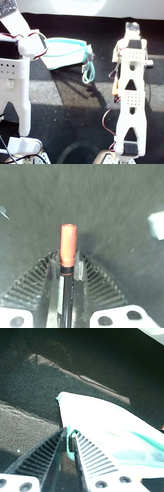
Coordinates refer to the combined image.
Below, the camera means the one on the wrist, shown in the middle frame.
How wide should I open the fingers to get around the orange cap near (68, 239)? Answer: Probably around 11 millimetres.
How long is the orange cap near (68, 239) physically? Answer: It measures roughly 31 millimetres.
